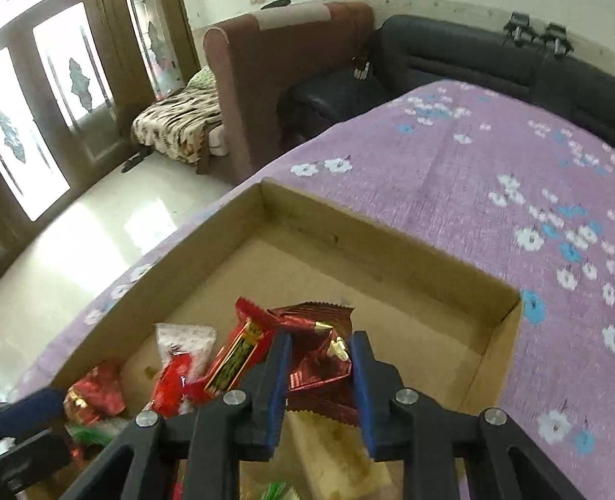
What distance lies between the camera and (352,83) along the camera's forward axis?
1158 millimetres

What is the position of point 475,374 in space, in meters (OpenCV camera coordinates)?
(0.095, 0.070, 0.136)

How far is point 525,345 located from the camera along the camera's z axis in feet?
0.462

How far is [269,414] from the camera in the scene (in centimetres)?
6.9

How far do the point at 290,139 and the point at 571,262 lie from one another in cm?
126.6

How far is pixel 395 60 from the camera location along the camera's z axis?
115.9 centimetres

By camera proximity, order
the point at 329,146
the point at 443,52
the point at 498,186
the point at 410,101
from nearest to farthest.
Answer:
the point at 498,186, the point at 329,146, the point at 410,101, the point at 443,52

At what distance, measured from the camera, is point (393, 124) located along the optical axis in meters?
0.330

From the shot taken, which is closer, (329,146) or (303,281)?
(303,281)

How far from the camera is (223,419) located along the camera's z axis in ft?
0.211

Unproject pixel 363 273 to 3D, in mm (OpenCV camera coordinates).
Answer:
(37, 15, 191)

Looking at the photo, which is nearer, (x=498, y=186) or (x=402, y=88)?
(x=498, y=186)

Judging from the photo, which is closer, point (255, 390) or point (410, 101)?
point (255, 390)

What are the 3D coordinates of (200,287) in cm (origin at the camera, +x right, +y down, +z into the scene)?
(-7.8, 2.6, 20.3)

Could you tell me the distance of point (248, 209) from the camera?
22.1cm

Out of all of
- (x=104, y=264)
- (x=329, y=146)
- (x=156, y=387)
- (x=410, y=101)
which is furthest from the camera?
(x=104, y=264)

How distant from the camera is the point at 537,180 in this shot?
24.3 cm

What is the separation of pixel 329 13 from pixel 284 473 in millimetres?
1561

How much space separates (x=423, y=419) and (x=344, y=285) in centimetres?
12.7

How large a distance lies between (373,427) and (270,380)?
1.33 inches

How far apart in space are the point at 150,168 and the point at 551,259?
2502 millimetres

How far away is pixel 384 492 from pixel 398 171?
256mm

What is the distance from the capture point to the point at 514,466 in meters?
0.043
